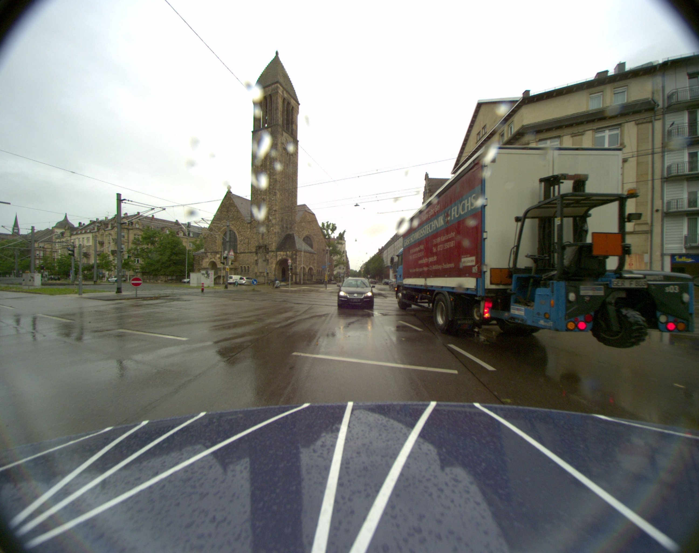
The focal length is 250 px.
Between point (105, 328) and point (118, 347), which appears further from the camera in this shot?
point (105, 328)

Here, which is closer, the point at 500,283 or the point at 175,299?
the point at 500,283

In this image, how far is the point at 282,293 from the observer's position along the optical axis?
73.4 feet

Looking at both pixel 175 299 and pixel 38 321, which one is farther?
pixel 175 299

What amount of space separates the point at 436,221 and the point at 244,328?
6.59 m

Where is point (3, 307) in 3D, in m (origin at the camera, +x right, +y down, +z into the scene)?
(-16.86, 1.36, 11.91)

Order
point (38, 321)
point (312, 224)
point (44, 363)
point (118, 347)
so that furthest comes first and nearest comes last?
point (312, 224) > point (38, 321) > point (118, 347) > point (44, 363)

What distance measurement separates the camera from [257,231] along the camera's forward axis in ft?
170

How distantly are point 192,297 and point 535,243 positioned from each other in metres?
19.2

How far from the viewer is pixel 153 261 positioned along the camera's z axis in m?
55.7

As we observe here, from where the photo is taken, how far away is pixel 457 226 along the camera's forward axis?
550cm

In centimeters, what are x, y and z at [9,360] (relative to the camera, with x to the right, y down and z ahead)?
(-687, 163, 495)

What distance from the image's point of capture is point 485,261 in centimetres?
436

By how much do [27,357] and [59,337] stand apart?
6.71 ft

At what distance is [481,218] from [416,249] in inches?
162

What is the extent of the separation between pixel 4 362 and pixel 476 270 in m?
9.39

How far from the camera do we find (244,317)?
31.4 feet

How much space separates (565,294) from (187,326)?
31.5 feet

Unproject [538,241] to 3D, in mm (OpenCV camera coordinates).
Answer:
(3339, -670, 4367)

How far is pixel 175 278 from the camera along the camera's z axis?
2229 inches

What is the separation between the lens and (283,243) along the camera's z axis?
166 feet

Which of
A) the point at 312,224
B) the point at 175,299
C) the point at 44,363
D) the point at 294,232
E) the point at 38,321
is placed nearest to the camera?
the point at 44,363

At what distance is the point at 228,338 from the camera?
21.4ft
